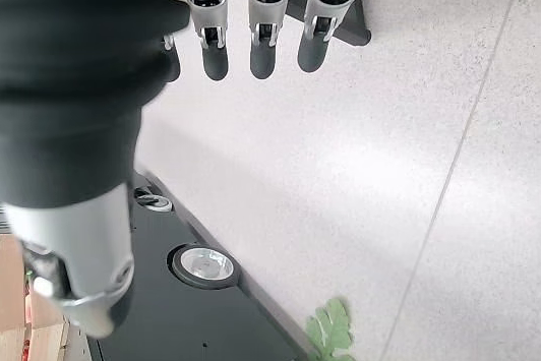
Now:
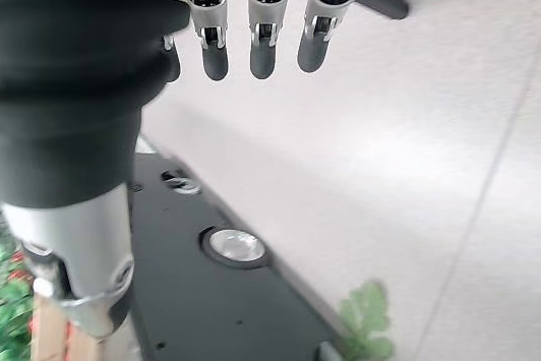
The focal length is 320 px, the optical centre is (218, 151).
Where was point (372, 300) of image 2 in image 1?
[337, 317]
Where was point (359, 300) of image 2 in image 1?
[325, 317]
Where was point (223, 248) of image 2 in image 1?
[193, 267]
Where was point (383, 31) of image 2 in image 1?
[347, 56]
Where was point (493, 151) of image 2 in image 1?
[445, 171]
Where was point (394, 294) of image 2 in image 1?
[357, 310]
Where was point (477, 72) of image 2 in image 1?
[429, 97]
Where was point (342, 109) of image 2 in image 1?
[309, 128]
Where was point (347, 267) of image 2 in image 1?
[313, 284]
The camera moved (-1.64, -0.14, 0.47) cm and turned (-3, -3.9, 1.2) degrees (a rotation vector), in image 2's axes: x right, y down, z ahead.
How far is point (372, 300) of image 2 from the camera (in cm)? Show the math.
In image 1: (337, 317)
Lens distortion: small
With the camera's turn undone = (337, 317) rotated by (3, 3.9, -1.2) degrees = (362, 298)
Shift in x = 362 − 372 = -10 px
Pixels from centre = 362 − 218 = 144 px
Depth = (focal length × move right − pixels from centre × move ahead) / shift = (320 × (-1.64) − 144 × 0.47) / (-10) = (-524.8 − 67.68) / (-10) = -592.48 / (-10) = 59.2 cm
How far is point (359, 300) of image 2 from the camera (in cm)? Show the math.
In image 1: (325, 317)
Lens distortion: small
With the camera's turn undone = (325, 317) rotated by (3, 3.9, -1.2) degrees = (350, 298)
Shift in x = 350 − 359 = -9 px, too small to triangulate
Depth by eye ≈ 61.6 cm
